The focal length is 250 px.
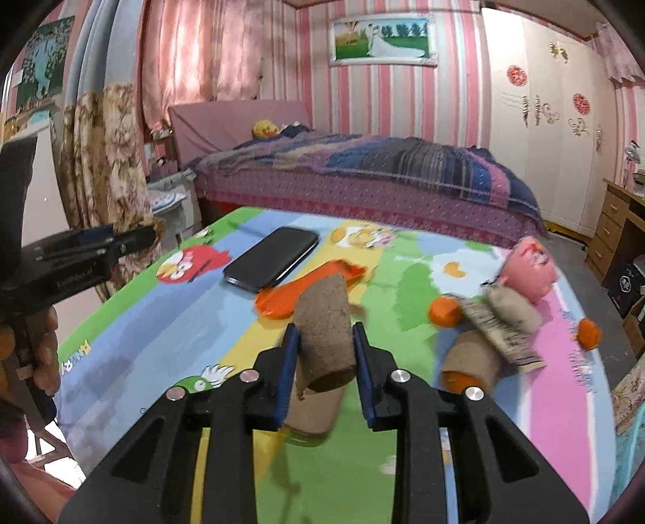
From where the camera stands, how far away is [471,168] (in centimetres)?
88.1

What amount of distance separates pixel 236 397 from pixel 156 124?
204.1 cm

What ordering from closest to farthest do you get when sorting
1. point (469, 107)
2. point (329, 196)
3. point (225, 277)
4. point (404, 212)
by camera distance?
point (225, 277) → point (404, 212) → point (329, 196) → point (469, 107)

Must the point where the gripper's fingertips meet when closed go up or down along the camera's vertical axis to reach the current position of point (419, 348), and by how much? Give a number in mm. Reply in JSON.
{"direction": "down", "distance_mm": 45}

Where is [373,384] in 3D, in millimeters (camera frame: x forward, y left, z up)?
(73, -16, -39)

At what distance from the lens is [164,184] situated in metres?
1.333

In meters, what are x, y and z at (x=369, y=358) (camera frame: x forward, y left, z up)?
(0.087, -0.017, -0.035)

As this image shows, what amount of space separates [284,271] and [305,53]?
3.479 metres

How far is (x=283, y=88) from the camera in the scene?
2.478 meters

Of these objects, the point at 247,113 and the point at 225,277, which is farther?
the point at 247,113

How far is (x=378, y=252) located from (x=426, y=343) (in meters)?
0.175

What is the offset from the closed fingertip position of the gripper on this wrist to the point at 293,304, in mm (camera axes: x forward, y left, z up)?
(139, 34, -7)

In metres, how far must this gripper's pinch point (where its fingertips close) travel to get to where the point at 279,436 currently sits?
0.102

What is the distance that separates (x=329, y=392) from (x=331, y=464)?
62mm

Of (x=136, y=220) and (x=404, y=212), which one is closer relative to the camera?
(x=136, y=220)

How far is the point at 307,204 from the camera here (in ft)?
4.045

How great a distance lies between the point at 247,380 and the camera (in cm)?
7.2

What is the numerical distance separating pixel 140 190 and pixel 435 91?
289.0cm

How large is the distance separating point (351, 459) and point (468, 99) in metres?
3.095

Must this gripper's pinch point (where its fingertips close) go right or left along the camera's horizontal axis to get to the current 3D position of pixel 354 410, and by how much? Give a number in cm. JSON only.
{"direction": "right", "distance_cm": 2.4}

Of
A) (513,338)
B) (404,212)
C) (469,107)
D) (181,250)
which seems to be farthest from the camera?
(469,107)

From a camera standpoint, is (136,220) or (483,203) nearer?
(136,220)

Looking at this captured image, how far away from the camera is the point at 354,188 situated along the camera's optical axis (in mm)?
1083

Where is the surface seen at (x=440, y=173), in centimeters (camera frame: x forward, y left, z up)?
(90.6, -49.0, 38.2)

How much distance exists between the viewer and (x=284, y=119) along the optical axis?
2500 millimetres

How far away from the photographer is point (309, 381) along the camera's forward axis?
97 mm

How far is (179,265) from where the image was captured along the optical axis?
1.202 ft
